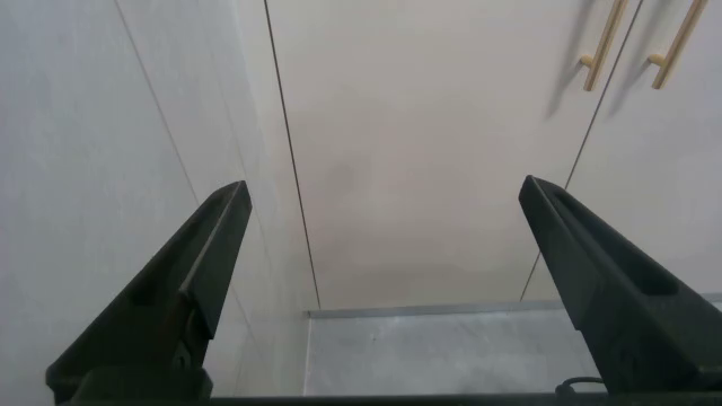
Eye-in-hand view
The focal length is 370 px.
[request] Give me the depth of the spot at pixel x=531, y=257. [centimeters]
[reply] 67.4 centimeters.
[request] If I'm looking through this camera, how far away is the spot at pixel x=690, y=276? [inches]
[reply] 29.1 inches.
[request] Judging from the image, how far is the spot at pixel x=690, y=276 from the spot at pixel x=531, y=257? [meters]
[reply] 0.364 meters.
